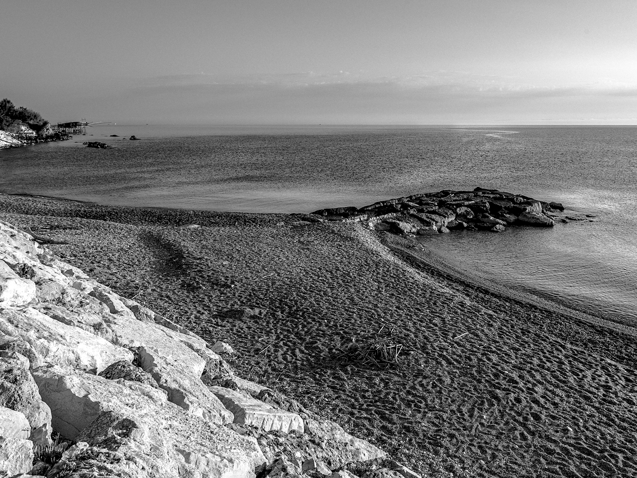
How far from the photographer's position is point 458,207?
30.0 m

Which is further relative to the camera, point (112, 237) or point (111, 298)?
point (112, 237)

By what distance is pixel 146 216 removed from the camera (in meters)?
26.5

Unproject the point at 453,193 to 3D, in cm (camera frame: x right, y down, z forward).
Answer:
(973, -333, 3567)

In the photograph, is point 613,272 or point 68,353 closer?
point 68,353

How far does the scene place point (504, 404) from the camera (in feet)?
30.0

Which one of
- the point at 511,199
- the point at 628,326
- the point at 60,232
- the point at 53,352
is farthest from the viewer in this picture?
the point at 511,199

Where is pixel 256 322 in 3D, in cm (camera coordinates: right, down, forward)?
(-155, 207, 1186)

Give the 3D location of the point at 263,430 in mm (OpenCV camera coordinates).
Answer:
(-651, 2254, 5621)

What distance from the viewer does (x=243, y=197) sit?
36716 mm

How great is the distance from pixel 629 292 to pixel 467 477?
1387cm

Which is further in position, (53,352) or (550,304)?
(550,304)

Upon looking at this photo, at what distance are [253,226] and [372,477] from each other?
770 inches

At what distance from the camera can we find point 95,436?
3850mm

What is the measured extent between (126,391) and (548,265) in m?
20.0

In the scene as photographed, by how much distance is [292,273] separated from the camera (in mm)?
15844

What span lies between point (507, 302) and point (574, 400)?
624cm

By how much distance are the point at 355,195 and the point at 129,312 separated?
30.7 m

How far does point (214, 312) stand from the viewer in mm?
12279

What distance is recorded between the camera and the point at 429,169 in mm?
59673

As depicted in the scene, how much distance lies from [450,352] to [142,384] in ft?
24.9

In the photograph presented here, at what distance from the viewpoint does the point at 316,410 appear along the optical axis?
831 cm

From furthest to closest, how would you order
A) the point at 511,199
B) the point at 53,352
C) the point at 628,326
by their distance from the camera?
the point at 511,199, the point at 628,326, the point at 53,352
